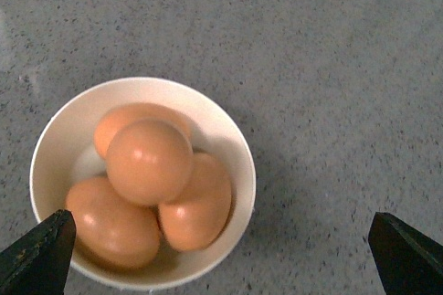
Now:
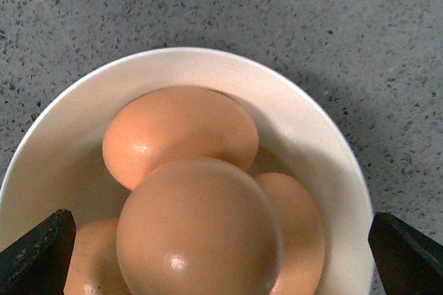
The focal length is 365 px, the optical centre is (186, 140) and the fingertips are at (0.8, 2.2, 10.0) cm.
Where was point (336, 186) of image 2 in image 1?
[236, 160]
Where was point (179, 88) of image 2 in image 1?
[142, 103]
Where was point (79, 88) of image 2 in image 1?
[79, 99]
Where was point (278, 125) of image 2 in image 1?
[203, 128]
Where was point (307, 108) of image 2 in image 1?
[218, 113]
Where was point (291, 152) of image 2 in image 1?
[212, 145]
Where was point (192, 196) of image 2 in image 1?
[145, 129]
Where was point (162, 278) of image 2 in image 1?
[130, 163]
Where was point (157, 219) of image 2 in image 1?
[127, 139]
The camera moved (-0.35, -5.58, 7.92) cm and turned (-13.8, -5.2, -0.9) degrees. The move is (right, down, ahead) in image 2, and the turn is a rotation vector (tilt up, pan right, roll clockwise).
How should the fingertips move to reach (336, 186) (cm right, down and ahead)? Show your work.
Same point in image 1: (236, 160)
Lens distortion: small
Corrected for the turn = (236, 160) rotated by (13.8, 5.2, 0.9) degrees = (272, 72)
Parallax in y = 72 − 186 = -114 px
Pixels from centre = 72 − 140 = -68 px
Depth = (focal length × move down − pixels from centre × move ahead) ÷ parallax = (365 × (-5.58) − (-68) × 7.92) ÷ (-114) = (-2036.7 − (-538.56)) ÷ (-114) = -1498.14 ÷ (-114) = 13.1 cm
Right of the camera = (x − centre x) × depth ÷ focal length = (336 − 186) × 13.1 ÷ 365 = 5.4 cm
Down from the camera = (y − centre y) × depth ÷ focal length = (186 − 140) × 13.1 ÷ 365 = 1.7 cm
Offset = (right, down, depth) − fingertips = (5.4, 1.7, 13.1) − (0.8, 2.2, 10.0) = (4.6, -0.5, 3.1) cm
If I closed now, would that point be between the fingertips? no
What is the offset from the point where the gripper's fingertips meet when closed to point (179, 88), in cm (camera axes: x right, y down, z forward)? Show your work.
Same point in image 1: (142, 103)
Lens distortion: small
Corrected for the turn = (142, 103) rotated by (13.8, 5.2, 0.9) degrees = (175, 10)
Parallax in y = 10 − 88 = -78 px
Pixels from centre = 10 − 140 = -130 px
Depth = (focal length × move down − pixels from centre × move ahead) ÷ parallax = (365 × (-5.58) − (-130) × 7.92) ÷ (-78) = (-2036.7 − (-1029.6)) ÷ (-78) = -1007.1 ÷ (-78) = 12.9 cm
Right of the camera = (x − centre x) × depth ÷ focal length = (179 − 186) × 12.9 ÷ 365 = -0.2 cm
Down from the camera = (y − centre y) × depth ÷ focal length = (88 − 140) × 12.9 ÷ 365 = -1.8 cm
Offset = (right, down, depth) − fingertips = (-0.2, -1.8, 12.9) − (0.8, 2.2, 10.0) = (-1.0, -4.0, 2.9) cm
If I closed now, would that point be between the fingertips? no
